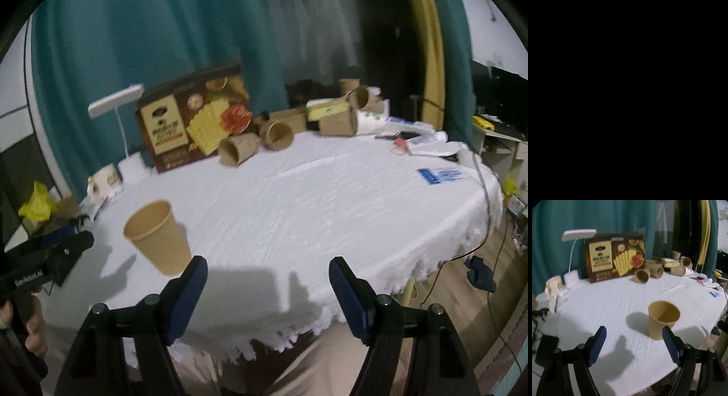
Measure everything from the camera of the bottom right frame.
So how far away from us is the white tablecloth at pixel (604, 308) in this picture (mm)? Digits only.
=> 307
So how far away from us is the spot at (616, 253) in this picture (mm)? Digits only.
=> 442
So how far away from us is the brown cracker box at pixel (613, 257) in this picture (mm)? Digits only.
=> 446
So how far away from us is the spot at (611, 333) in this picture (mm)? Digits only.
=> 227
So how far away from us is the white desk lamp at pixel (572, 275) in this picture (mm)? Digits only.
=> 425
So how far away from us is the spot at (618, 305) in this picture (mm)? Digits only.
=> 323
Ranking the spot at (681, 236) and the spot at (612, 269) by distance from the camera, which comes out farther?
=> spot at (681, 236)
